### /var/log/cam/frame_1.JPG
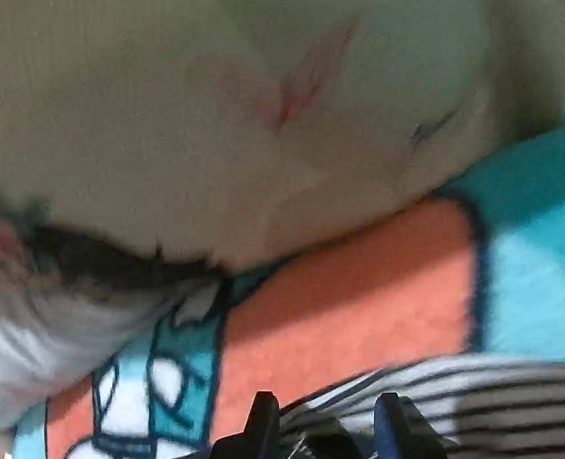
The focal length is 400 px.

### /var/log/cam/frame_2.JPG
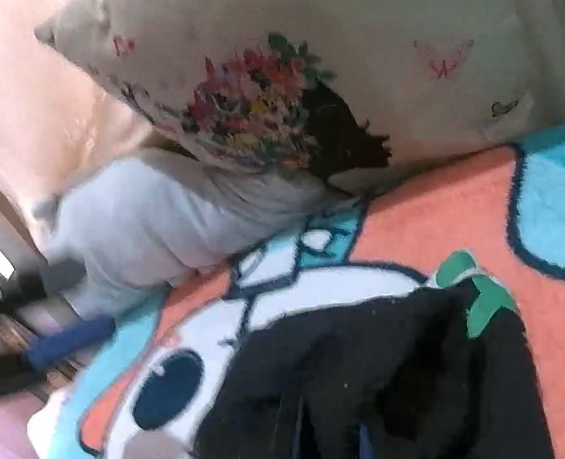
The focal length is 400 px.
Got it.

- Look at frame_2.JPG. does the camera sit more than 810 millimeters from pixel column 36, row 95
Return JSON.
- {"result": false}
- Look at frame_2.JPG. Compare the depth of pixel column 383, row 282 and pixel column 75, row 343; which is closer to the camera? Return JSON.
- {"result": "pixel column 75, row 343"}
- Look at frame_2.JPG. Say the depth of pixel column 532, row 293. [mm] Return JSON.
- {"result_mm": 172}
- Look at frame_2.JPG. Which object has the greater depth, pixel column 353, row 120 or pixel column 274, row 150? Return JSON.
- {"result": "pixel column 274, row 150"}
